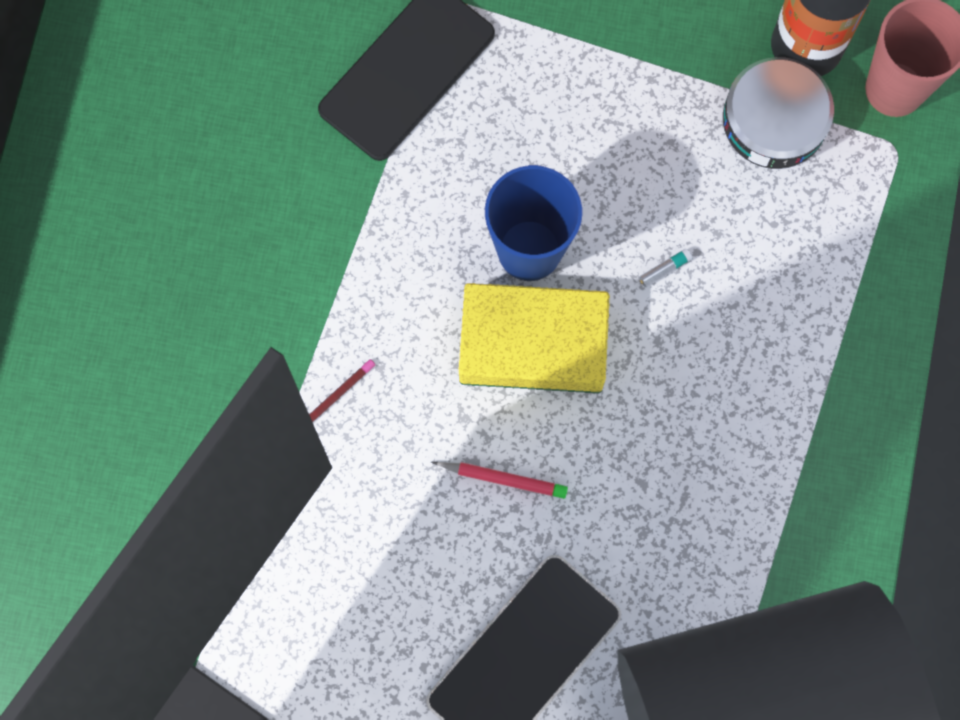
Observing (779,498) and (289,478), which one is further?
(779,498)

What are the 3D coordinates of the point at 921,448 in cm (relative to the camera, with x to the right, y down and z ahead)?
(50.4, 10.1, 210.8)

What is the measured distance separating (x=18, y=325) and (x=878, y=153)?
699mm

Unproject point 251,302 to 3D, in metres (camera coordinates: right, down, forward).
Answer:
(-0.181, -0.045, 1.460)

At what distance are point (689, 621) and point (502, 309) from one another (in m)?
0.28

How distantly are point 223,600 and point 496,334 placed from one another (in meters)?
0.32

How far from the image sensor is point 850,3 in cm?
136.6

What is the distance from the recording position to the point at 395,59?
149.7 centimetres

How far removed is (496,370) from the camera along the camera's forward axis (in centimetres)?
140.7

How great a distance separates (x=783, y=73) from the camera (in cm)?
146.7

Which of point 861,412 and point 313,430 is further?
point 861,412

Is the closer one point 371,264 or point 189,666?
point 189,666

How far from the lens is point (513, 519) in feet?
4.66

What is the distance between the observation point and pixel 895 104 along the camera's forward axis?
1.46 meters

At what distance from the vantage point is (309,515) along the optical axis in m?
1.42

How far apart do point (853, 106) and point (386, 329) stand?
42.0 cm

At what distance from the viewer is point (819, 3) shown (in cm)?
137.3
